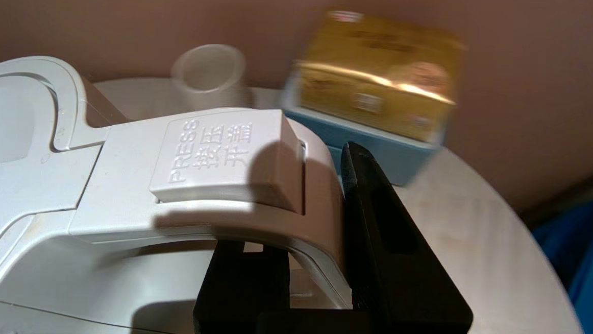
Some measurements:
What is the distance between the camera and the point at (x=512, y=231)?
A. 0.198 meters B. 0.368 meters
B.
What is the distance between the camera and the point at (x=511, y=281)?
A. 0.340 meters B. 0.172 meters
A.
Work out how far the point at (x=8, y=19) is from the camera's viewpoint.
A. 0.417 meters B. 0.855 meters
A.
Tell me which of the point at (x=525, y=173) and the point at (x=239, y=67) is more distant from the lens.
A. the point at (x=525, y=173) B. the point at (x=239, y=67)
A.
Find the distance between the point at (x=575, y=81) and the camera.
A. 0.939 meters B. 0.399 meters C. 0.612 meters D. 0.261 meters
B.
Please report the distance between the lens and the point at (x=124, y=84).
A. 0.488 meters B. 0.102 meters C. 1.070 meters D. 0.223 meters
A.
